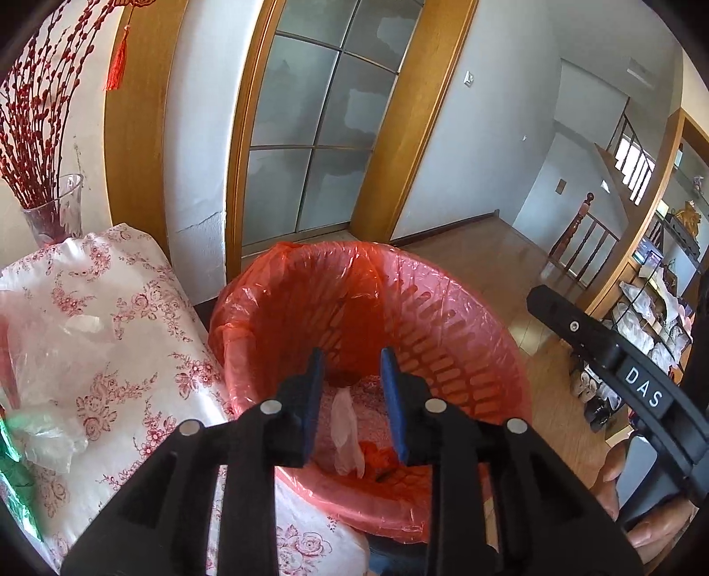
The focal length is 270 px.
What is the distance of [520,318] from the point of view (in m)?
1.682

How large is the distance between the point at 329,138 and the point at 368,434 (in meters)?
1.293

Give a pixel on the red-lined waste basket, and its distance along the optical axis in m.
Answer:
(465, 328), 0.307 m

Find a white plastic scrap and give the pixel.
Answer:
(348,426)

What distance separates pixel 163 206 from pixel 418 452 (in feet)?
2.602

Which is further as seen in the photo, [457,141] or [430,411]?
[457,141]

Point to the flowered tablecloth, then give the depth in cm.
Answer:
[120, 336], 15.3 cm

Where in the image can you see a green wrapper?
(18, 479)

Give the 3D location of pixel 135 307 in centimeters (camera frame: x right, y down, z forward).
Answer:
(-18.4, 1.5, 17.7)

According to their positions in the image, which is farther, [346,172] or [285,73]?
[346,172]

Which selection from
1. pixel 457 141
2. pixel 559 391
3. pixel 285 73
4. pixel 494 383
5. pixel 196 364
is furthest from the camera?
pixel 457 141

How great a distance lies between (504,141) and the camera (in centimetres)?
200.2

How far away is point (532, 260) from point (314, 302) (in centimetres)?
331.2

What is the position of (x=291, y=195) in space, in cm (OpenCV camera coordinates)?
(-30.8, -47.7, 130.1)

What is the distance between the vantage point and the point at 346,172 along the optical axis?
1443 millimetres

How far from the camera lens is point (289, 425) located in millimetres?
72

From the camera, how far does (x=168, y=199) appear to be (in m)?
0.600

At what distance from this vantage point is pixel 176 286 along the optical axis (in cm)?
22.1

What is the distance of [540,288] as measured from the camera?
5.17 inches

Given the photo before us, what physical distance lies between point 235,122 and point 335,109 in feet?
2.312

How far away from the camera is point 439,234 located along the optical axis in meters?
2.260
